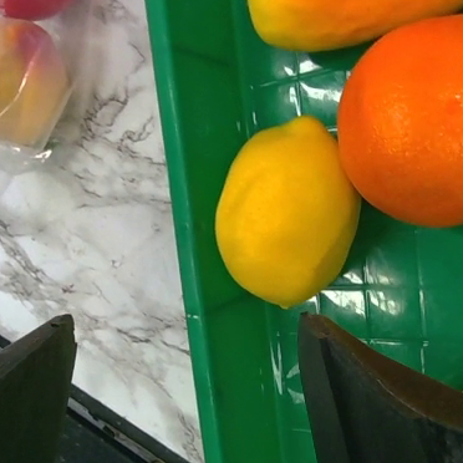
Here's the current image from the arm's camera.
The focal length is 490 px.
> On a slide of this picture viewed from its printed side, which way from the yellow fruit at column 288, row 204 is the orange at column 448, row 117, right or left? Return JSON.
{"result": "right"}
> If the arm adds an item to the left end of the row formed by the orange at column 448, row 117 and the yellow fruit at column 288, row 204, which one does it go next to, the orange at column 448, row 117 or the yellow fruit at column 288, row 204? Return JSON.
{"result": "the yellow fruit"}
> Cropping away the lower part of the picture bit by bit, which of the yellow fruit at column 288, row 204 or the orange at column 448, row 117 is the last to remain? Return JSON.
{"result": "the orange"}
